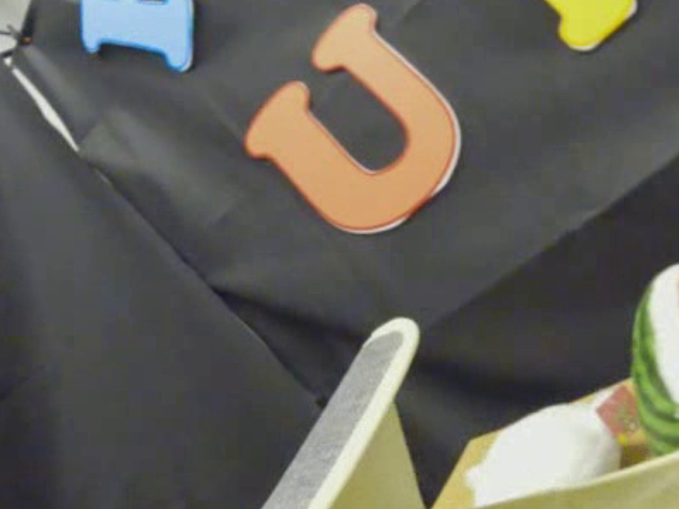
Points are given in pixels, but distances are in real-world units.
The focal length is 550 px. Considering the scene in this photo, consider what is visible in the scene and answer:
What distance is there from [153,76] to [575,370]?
945 millimetres

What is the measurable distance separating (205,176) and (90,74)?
1.356 feet

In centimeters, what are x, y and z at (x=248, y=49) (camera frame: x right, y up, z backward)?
(-14.1, 39.3, -85.1)

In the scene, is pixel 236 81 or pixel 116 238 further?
pixel 116 238

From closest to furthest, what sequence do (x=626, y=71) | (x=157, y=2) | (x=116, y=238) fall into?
(x=626, y=71)
(x=157, y=2)
(x=116, y=238)

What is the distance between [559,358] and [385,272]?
312 mm

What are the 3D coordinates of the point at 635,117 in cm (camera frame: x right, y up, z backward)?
(36.6, 19.9, -59.2)

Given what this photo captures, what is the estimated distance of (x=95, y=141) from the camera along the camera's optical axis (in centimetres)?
109.0

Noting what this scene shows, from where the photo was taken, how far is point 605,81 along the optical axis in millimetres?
596

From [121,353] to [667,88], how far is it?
98.5 centimetres

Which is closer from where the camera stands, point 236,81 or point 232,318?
point 236,81

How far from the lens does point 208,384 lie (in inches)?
37.78

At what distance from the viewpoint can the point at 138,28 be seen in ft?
3.10

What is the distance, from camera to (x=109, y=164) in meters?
1.08

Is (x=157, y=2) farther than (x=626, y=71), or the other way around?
(x=157, y=2)

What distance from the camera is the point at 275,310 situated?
101.5 cm

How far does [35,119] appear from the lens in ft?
3.65

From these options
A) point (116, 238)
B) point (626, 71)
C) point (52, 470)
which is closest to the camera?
point (626, 71)

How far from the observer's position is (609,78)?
1.942 feet

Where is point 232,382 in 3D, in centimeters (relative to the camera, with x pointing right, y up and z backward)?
(-19.3, -26.8, -97.5)

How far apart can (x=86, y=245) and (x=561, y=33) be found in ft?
3.04

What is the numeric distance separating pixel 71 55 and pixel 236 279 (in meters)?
0.71

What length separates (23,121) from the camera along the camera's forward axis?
109.6 cm
